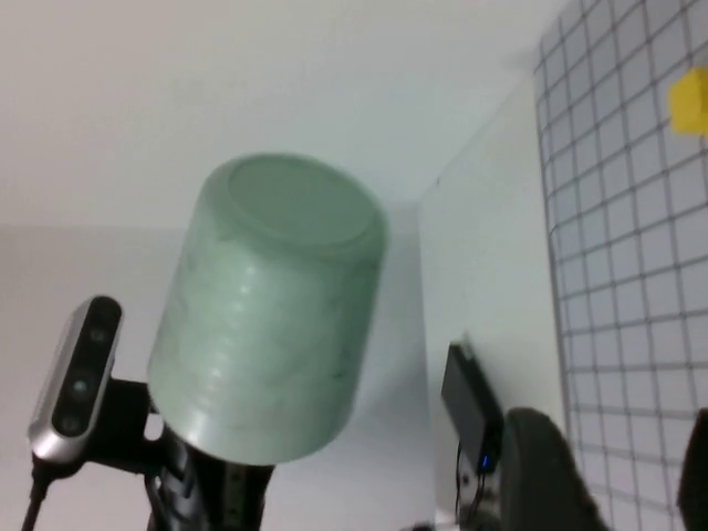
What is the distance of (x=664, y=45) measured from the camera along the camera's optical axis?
0.526 m

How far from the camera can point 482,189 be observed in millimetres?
972

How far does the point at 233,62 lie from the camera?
78.3cm

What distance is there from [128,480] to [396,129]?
0.748 meters

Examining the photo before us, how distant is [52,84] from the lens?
0.825 metres

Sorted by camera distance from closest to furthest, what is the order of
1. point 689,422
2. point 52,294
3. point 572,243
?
point 689,422 < point 572,243 < point 52,294

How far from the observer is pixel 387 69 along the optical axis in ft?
2.625

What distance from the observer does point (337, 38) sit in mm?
739

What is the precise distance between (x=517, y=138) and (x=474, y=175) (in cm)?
16.0

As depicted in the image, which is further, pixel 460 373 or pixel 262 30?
pixel 460 373

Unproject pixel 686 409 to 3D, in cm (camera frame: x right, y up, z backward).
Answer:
(25.6, -10.2, -50.5)

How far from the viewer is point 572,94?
67.2 centimetres

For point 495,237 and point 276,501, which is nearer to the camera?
point 495,237

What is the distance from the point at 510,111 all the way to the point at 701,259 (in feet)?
1.419

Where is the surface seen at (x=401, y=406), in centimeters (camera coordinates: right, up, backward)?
(11.5, -27.4, -137.1)

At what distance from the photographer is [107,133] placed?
0.956 metres

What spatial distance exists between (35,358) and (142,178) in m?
0.410

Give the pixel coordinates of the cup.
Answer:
(270, 310)
